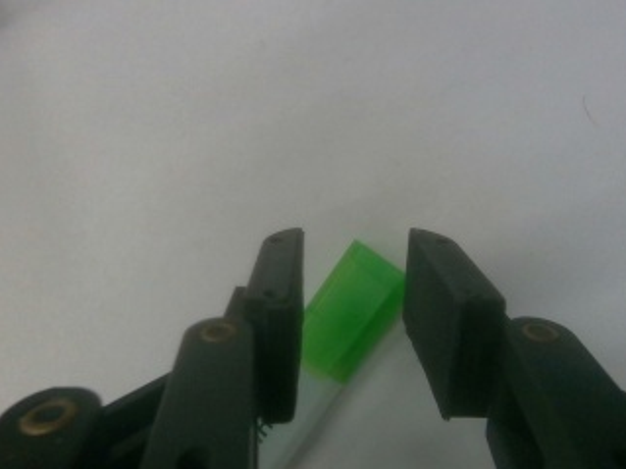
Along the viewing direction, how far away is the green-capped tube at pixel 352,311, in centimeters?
Approx. 14.3 cm
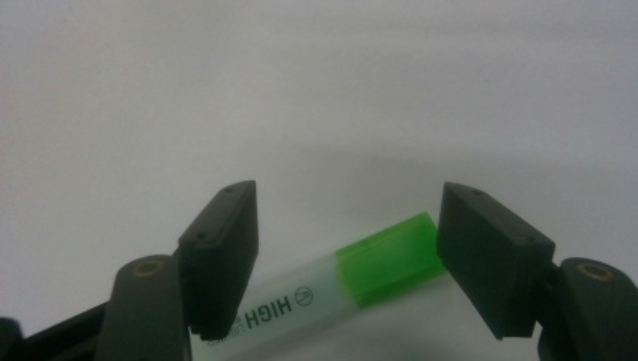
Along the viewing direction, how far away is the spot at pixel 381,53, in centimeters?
Approx. 16.4 cm
